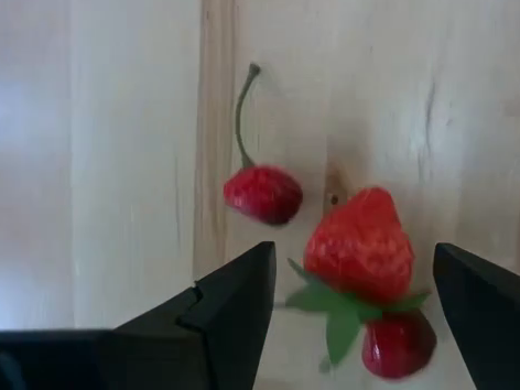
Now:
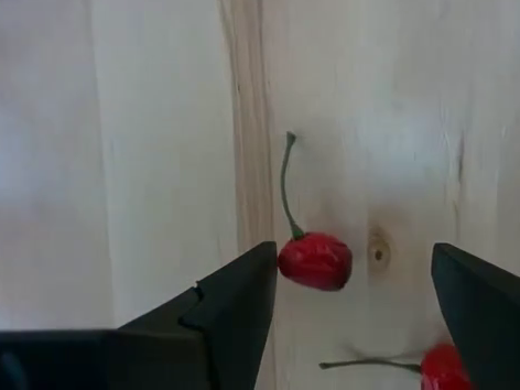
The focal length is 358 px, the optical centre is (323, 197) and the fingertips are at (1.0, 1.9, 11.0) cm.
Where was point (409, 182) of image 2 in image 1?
[373, 126]
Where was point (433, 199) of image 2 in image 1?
[397, 147]
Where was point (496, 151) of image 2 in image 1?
[469, 103]
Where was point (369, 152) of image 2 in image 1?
[333, 93]
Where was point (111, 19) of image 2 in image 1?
out of view
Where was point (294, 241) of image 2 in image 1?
[244, 172]
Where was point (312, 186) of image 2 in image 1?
[271, 121]
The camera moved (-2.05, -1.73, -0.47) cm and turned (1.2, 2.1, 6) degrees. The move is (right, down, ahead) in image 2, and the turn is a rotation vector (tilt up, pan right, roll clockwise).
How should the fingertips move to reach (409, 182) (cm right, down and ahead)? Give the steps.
Match in image 1: (373, 126)
Lens distortion: small
With the camera's turn undone = (373, 126) rotated by (-1.2, -2.1, -6) degrees = (352, 130)
Disparity in x = 352 - 409 = -57 px
Pixels from centre = 352 - 323 = 29 px
Depth = (focal length × move right - pixels from centre × move ahead) / disparity = (358 × (-2.05) - 29 × (-0.47)) / (-57) = (-733.9 - (-13.63)) / (-57) = -720.27 / (-57) = 12.6 cm
Right of the camera = (x - centre x) × depth / focal length = (409 - 323) × 12.6 / 358 = 3.0 cm
Down from the camera = (y - centre y) × depth / focal length = (182 - 197) × 12.6 / 358 = -0.5 cm
Offset = (right, down, depth) - fingertips = (3.0, -0.5, 12.6) - (1.0, 1.9, 11.0) = (2.0, -2.4, 1.6) cm
Between the fingers? no
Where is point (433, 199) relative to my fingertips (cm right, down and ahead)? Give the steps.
Match in image 1: (397, 147)
Lens distortion: small
With the camera's turn undone = (397, 147) rotated by (-1.2, -2.1, -6) degrees = (378, 148)
Disparity in x = 378 - 433 = -55 px
Pixels from centre = 378 - 323 = 55 px
Depth = (focal length × move right - pixels from centre × move ahead) / disparity = (358 × (-2.05) - 55 × (-0.47)) / (-55) = (-733.9 - (-25.85)) / (-55) = -708.05 / (-55) = 12.9 cm
Right of the camera = (x - centre x) × depth / focal length = (433 - 323) × 12.9 / 358 = 4.0 cm
Down from the camera = (y - centre y) × depth / focal length = (199 - 197) × 12.9 / 358 = 0.1 cm
Offset = (right, down, depth) - fingertips = (4.0, 0.1, 12.9) - (1.0, 1.9, 11.0) = (3.0, -1.8, 1.9) cm
Between the fingers? no
